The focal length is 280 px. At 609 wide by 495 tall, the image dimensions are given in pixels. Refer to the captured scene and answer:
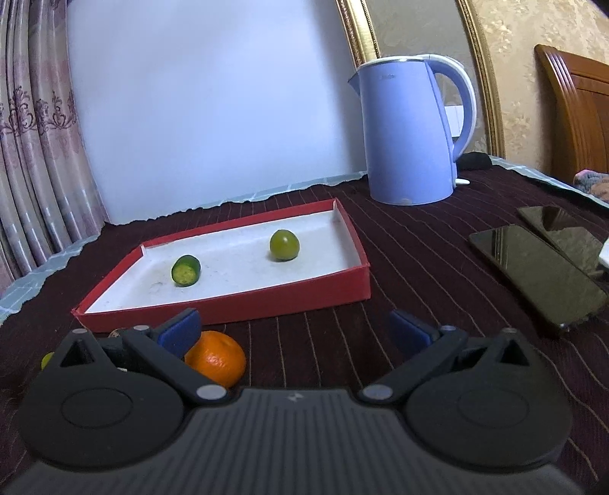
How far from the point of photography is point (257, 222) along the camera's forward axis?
0.403m

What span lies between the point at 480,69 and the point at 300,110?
58.6 centimetres

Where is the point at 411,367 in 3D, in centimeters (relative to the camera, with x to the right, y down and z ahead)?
(3.1, 3.3, 6.5)

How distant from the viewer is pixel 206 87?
0.856 meters

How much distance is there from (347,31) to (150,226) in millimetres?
747

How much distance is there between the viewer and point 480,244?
24.6 centimetres

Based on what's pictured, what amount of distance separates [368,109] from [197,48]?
767 mm

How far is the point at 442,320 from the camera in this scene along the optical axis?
0.185 m

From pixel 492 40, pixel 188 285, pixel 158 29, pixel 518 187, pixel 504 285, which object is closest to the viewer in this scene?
pixel 504 285

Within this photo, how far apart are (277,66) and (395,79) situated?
0.582m

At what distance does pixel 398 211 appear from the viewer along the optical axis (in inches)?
15.70

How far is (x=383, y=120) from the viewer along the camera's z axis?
1.286ft

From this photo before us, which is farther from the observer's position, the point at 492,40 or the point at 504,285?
the point at 492,40

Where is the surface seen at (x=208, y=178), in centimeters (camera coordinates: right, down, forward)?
(-31.9, -23.5, 100.5)

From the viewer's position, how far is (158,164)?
101.5 centimetres

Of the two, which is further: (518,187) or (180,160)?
(180,160)

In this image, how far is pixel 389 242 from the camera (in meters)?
0.318
